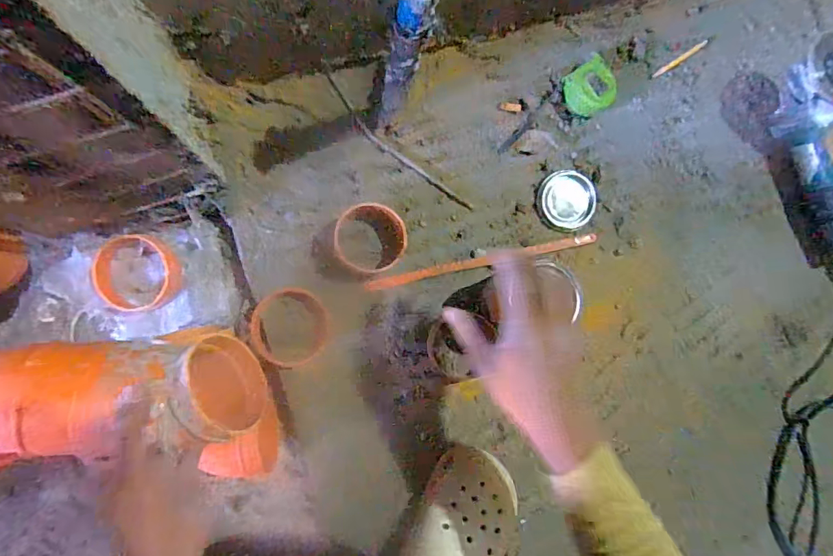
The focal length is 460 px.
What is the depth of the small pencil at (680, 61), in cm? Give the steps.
Opposite edges: (652, 77), (708, 41)
Physical size parallel to the image plane ≈ 9.3 cm
Size in pixels = √((708 − 652)² + (77 − 41)²) = 67 px
Depth = focal length × physical size ÷ size in pixels = 460 × 9.3 ÷ 67 = 63.9 cm
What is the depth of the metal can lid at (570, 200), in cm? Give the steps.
Opposite edges: (536, 200), (597, 200)
Physical size parallel to the image plane ≈ 8.0 cm
Size in pixels = 597 − 536 = 61 px
Depth = focal length × physical size ÷ size in pixels = 460 × 8.0 ÷ 61 = 60.3 cm
